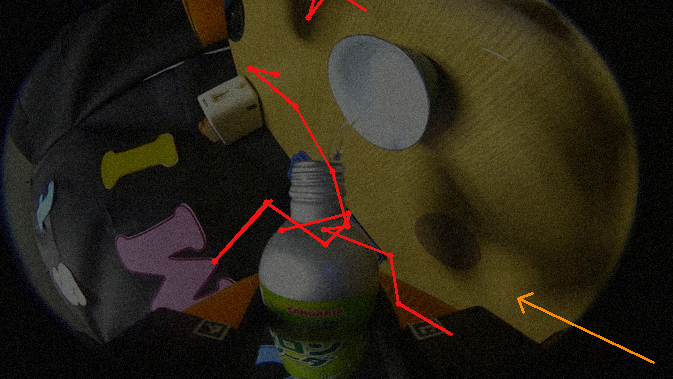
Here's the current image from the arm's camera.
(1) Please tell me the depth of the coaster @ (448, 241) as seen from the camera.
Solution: Roughly 25.0 centimeters.
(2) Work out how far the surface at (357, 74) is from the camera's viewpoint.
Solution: Roughly 14.5 centimeters.
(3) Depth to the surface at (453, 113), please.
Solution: Roughly 14.9 centimeters.
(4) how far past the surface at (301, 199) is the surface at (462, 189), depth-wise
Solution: Roughly 9.1 centimeters.
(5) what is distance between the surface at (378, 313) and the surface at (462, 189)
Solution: Roughly 15.9 centimeters.
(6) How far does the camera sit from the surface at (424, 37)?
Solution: Roughly 11.7 centimeters.
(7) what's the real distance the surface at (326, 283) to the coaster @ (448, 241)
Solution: Roughly 22.7 centimeters.
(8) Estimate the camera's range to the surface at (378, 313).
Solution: Roughly 9.7 centimeters.
